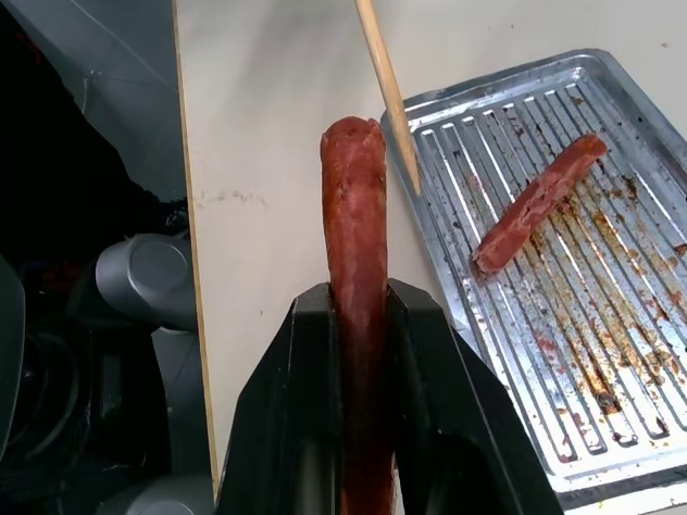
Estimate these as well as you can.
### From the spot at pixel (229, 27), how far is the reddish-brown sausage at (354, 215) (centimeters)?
32.9

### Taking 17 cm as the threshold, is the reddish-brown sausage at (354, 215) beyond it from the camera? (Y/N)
N

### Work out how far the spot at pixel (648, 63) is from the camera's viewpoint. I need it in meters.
0.246

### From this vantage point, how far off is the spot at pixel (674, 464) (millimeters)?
166

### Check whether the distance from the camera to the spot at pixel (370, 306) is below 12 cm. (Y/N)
Y

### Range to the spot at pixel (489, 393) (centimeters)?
6.2

